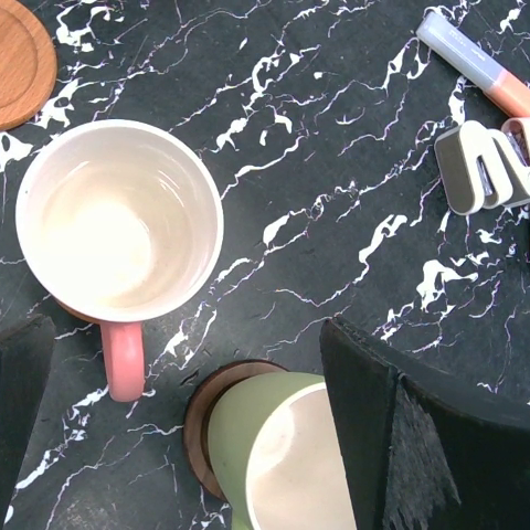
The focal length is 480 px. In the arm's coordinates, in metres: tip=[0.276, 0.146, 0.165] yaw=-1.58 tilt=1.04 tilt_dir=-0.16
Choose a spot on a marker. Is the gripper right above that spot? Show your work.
Marker: pixel (502, 87)
Going straight down, the gripper lands at: (135, 335)
Offset right in the picture ≈ 0.280 m
Offset up in the picture ≈ 0.190 m
Picture right, in the arm's axes = (cos(yaw), sin(yaw)) = (cos(-1.58), sin(-1.58)) = (-0.009, -1.000)
Picture up, in the arm's axes = (-sin(yaw), cos(yaw)) = (1.000, -0.009)
Move = offset right × picture right + offset up × picture up = 0.280 × (-0.009, -1.000) + 0.190 × (1.000, -0.009) = (0.187, -0.282) m
Goal = tip + move = (0.276, 0.146) + (0.187, -0.282) = (0.463, -0.136) m
Distance to move = √(0.187² + (-0.282)²) = 0.338 m
Lined up (within 0.02 m)? 0.338 ≥ 0.02, so no
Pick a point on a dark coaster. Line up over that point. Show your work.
Dark coaster: pixel (239, 370)
Going straight down, the gripper lands at: (135, 335)
Offset right in the picture ≈ 0.064 m
Offset up in the picture ≈ -0.022 m
Picture right, in the arm's axes = (cos(yaw), sin(yaw)) = (cos(-1.58), sin(-1.58)) = (-0.009, -1.000)
Picture up, in the arm's axes = (-sin(yaw), cos(yaw)) = (1.000, -0.009)
Move = offset right × picture right + offset up × picture up = 0.064 × (-0.009, -1.000) + (-0.022) × (1.000, -0.009) = (-0.023, -0.064) m
Goal = tip + move = (0.276, 0.146) + (-0.023, -0.064) = (0.253, 0.082) m
Distance to move = √((-0.023)² + (-0.064)²) = 0.068 m
Lined up before moving (within 0.02 m)? 0.068 ≥ 0.02, so no
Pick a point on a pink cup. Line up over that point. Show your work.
Pink cup: pixel (119, 203)
Going straight down, the gripper lands at: (135, 335)
Offset right in the picture ≈ -0.013 m
Offset up in the picture ≈ 0.076 m
Picture right, in the arm's axes = (cos(yaw), sin(yaw)) = (cos(-1.58), sin(-1.58)) = (-0.009, -1.000)
Picture up, in the arm's axes = (-sin(yaw), cos(yaw)) = (1.000, -0.009)
Move = offset right × picture right + offset up × picture up = -0.013 × (-0.009, -1.000) + 0.076 × (1.000, -0.009) = (0.076, 0.012) m
Goal = tip + move = (0.276, 0.146) + (0.076, 0.012) = (0.352, 0.158) m
Distance to move = √(0.076² + 0.012²) = 0.077 m
Lined up before moving (within 0.02 m)? 0.077 ≥ 0.02, so no
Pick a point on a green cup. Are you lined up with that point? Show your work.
Green cup: pixel (275, 457)
Going straight down, the gripper lands at: (135, 335)
Offset right in the picture ≈ 0.090 m
Offset up in the picture ≈ -0.078 m
Picture right, in the arm's axes = (cos(yaw), sin(yaw)) = (cos(-1.58), sin(-1.58)) = (-0.009, -1.000)
Picture up, in the arm's axes = (-sin(yaw), cos(yaw)) = (1.000, -0.009)
Move = offset right × picture right + offset up × picture up = 0.090 × (-0.009, -1.000) + (-0.078) × (1.000, -0.009) = (-0.079, -0.089) m
Goal = tip + move = (0.276, 0.146) + (-0.079, -0.089) = (0.197, 0.057) m
Distance to move = √((-0.079)² + (-0.089)²) = 0.119 m
Lined up (within 0.02 m)? 0.119 ≥ 0.02, so no
